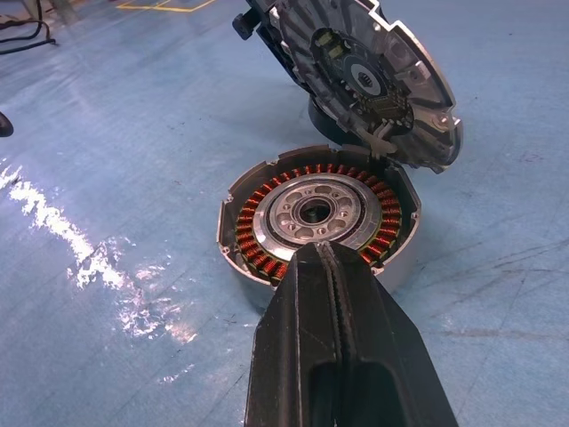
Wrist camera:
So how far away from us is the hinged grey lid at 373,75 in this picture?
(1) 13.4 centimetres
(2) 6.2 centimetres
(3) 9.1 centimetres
1
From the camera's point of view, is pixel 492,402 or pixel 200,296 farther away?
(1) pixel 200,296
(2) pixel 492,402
1
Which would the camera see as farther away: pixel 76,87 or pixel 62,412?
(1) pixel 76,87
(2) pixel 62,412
1
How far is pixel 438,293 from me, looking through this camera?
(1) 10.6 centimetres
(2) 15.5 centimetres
2
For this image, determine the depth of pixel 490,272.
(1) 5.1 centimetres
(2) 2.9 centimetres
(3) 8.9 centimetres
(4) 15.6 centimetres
4
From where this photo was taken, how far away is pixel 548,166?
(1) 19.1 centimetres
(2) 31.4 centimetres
1
